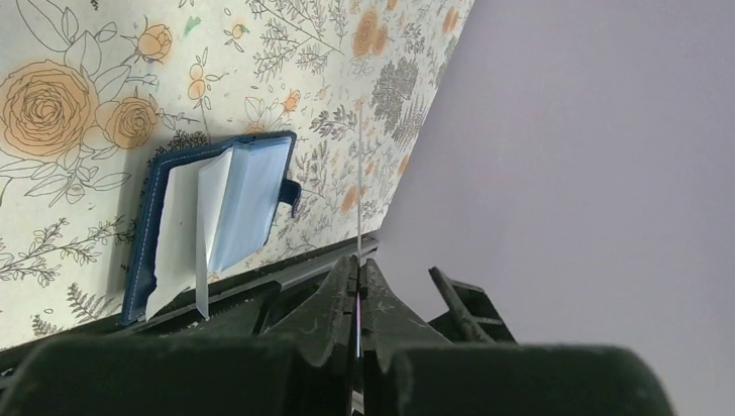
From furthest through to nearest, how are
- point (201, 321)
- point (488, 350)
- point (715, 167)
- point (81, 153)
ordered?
point (715, 167) > point (201, 321) > point (81, 153) > point (488, 350)

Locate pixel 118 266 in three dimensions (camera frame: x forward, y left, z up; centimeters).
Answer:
(23.7, 13.8, -3.2)

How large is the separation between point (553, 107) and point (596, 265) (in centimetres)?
27.0

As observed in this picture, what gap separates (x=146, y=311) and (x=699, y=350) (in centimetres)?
79.3

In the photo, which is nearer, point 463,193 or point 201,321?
point 201,321

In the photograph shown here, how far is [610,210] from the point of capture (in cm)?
70.7

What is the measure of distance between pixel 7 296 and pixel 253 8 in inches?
7.52

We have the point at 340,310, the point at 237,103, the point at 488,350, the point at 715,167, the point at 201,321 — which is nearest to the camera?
the point at 488,350

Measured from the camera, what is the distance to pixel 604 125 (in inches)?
27.67

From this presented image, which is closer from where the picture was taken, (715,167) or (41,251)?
(41,251)

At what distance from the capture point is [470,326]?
22.3cm

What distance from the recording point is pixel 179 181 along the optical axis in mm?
227

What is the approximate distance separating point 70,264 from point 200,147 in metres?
0.088

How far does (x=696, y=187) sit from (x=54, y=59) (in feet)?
2.642

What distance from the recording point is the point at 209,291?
1.122 feet

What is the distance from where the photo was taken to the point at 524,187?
74.4cm

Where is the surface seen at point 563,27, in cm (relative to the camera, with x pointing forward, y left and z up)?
(71.2, -32.3, 29.6)

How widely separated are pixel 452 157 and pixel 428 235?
149mm

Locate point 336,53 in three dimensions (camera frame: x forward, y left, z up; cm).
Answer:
(36.7, 2.6, 13.1)

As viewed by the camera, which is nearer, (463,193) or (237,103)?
(237,103)

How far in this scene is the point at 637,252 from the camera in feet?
2.288

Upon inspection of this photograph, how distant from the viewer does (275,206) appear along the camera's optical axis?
0.358m

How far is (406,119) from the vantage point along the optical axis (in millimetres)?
654
